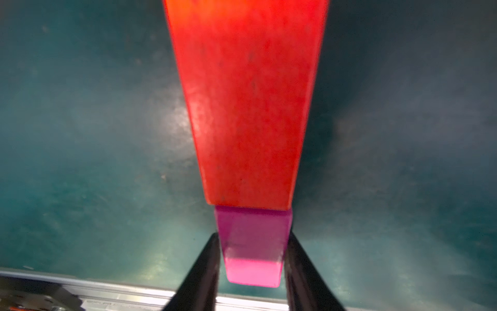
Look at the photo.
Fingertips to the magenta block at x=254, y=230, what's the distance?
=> 27mm
